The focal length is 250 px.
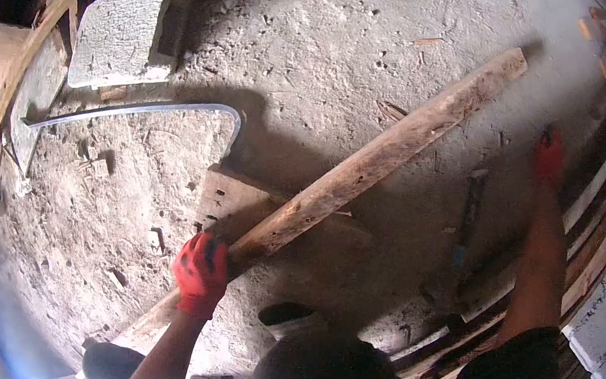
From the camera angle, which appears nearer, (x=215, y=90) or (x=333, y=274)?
(x=215, y=90)

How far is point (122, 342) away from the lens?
433 mm

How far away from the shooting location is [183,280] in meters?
0.319

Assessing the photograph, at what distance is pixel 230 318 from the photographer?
19.78 inches

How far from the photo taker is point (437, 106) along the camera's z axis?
11.29 inches

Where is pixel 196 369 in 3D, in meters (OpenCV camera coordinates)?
(-0.347, 0.559, 0.579)

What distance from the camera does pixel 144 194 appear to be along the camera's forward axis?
0.405m

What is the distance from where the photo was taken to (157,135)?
373 mm

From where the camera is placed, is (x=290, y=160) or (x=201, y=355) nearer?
(x=290, y=160)

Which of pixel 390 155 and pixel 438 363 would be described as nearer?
pixel 390 155

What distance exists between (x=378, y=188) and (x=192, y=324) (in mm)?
372

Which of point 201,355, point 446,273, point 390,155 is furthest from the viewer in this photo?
point 201,355

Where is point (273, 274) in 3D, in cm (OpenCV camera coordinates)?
(-5.8, 16.4, 46.2)

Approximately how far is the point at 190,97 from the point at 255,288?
0.379 metres

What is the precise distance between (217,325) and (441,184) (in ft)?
1.923

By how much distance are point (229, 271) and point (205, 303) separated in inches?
2.47

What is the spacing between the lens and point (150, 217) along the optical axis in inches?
16.59

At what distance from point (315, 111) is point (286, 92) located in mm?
55

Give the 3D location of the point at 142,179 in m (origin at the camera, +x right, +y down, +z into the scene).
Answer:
(-0.300, -0.022, 0.396)

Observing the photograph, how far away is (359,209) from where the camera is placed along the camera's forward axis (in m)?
0.419

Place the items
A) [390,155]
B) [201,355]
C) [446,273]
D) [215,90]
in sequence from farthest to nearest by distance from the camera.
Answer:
[201,355]
[446,273]
[215,90]
[390,155]

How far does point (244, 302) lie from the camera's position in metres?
0.486

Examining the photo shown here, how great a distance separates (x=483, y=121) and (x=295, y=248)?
43.9cm
